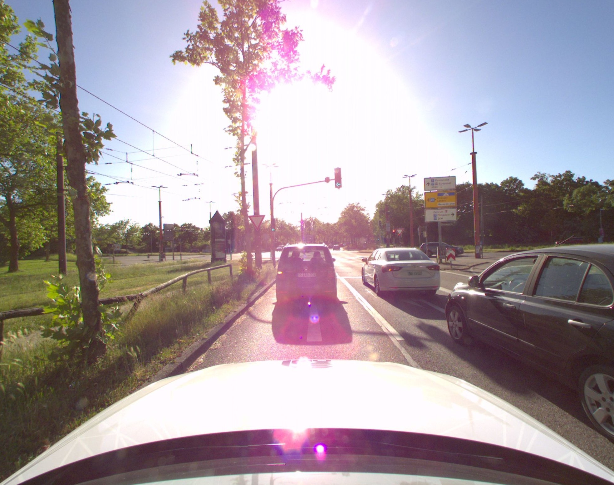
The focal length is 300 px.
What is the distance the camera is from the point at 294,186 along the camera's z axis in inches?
705

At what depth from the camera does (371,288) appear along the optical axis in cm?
1093

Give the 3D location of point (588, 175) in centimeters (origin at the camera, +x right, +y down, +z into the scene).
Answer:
(5330, -1247, 5856)

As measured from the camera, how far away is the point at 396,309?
702 centimetres

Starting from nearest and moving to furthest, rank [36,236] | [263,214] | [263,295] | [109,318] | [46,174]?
[109,318]
[263,295]
[263,214]
[46,174]
[36,236]

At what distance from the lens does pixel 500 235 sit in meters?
64.6

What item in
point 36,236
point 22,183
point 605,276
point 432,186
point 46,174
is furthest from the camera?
point 36,236

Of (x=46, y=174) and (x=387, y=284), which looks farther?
(x=46, y=174)

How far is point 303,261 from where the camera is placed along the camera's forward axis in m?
10.1

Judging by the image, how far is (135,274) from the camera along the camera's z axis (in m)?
17.9

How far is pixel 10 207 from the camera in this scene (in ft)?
86.5

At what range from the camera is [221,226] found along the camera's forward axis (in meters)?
30.3

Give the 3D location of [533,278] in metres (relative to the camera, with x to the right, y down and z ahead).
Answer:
(2.48, 0.39, 3.36)

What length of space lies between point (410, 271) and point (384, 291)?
1.01m

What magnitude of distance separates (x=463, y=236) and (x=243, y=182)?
6516 centimetres

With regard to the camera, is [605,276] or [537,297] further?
[537,297]

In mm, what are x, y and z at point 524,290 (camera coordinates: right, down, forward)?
(2408, 528, 3405)

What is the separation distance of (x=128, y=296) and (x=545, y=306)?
17.0 ft

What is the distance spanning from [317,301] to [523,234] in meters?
68.5

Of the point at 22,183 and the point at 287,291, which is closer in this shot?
the point at 287,291

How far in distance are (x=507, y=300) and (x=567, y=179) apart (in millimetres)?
76618

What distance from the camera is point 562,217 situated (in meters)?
57.4

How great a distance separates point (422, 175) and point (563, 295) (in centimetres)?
2121
